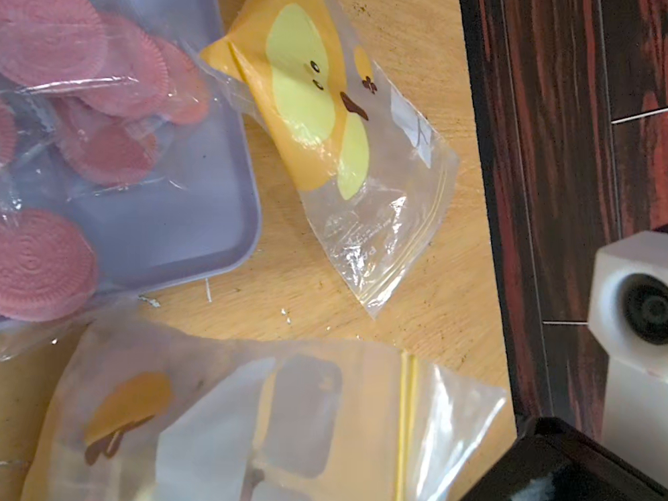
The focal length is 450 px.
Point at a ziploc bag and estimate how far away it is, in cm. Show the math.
Pixel: (368, 161)
Endpoints: (242, 7), (423, 249)
Span in the image = √((423 − 242)² + (249 − 7)²) = 302 px
Physical span ≈ 19.7 cm
Depth = focal length × physical span ÷ span in the image = 450 × 19.7 ÷ 302 = 29.4 cm
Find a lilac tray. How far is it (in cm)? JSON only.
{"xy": [163, 235], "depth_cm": 24.4}
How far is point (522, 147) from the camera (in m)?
0.581
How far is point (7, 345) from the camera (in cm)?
19.5
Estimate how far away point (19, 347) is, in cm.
19.8
